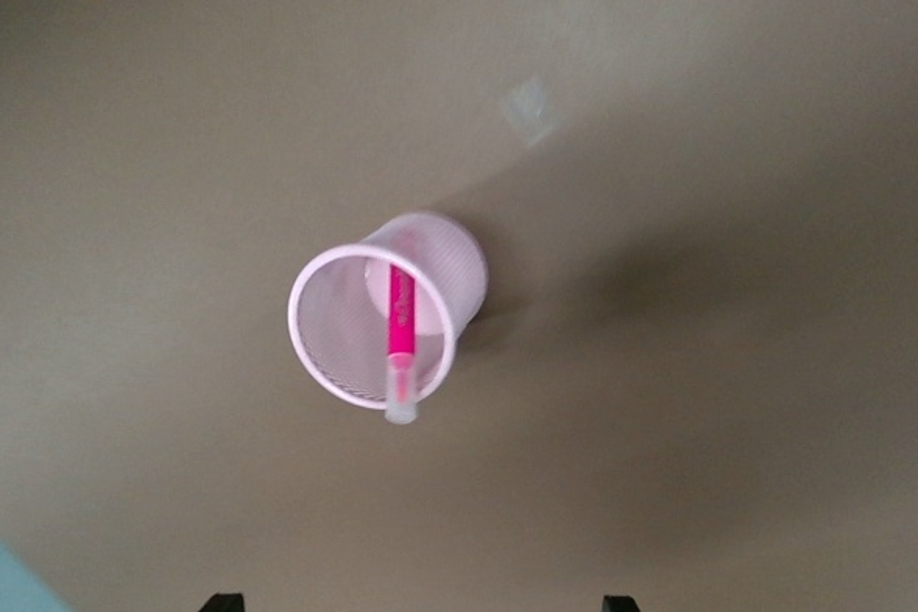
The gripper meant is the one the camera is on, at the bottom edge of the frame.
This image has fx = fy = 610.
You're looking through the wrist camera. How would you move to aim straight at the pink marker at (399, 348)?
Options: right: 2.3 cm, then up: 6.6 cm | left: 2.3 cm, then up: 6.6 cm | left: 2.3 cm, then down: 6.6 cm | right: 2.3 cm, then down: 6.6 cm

left: 2.3 cm, then up: 6.6 cm

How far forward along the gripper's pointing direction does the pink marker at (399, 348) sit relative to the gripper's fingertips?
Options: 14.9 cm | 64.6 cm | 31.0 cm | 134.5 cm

14.9 cm

